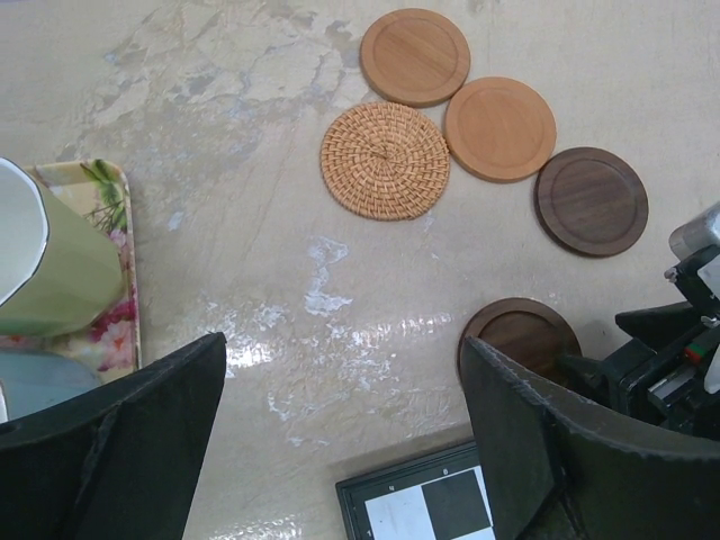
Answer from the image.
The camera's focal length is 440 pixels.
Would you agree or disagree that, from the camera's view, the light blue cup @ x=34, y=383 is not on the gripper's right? agree
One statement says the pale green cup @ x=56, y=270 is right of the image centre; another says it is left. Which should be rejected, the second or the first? the first
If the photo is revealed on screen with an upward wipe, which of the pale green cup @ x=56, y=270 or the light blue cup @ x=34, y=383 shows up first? the light blue cup
